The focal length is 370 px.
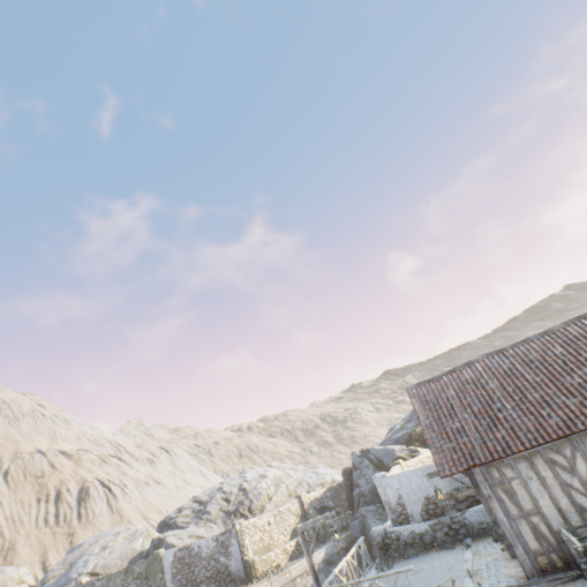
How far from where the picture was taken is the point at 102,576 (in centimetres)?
2570

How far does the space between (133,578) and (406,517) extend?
19.6 meters

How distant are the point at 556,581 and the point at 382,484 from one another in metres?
9.29

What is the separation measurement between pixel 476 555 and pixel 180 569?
19.5 metres

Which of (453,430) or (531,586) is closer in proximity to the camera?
(531,586)

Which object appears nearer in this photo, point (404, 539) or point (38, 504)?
point (404, 539)

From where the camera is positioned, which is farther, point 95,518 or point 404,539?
point 95,518

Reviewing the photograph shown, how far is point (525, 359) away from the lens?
1437 centimetres

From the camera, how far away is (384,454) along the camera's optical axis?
29101mm

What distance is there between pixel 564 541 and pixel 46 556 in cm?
5504

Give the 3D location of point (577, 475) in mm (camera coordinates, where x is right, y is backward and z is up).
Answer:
(7849, -11258, -5065)

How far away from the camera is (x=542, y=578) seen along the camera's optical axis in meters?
10.9

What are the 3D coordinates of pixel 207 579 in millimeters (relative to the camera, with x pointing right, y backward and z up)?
(-5697, -24190, -18260)

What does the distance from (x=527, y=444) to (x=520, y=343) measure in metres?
4.55

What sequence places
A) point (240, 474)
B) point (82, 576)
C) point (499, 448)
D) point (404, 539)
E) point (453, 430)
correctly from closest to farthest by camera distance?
point (499, 448), point (453, 430), point (404, 539), point (82, 576), point (240, 474)

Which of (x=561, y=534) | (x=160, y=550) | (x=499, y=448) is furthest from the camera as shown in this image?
(x=160, y=550)

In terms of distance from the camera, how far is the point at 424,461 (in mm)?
27160

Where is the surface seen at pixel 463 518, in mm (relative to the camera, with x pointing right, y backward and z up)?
(7110, -16886, -9561)

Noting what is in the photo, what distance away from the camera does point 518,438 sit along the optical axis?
12106mm

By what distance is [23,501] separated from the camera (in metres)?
52.2

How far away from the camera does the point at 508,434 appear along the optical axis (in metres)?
12.4

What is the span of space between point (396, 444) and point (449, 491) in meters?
15.2

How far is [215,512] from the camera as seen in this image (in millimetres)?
32754
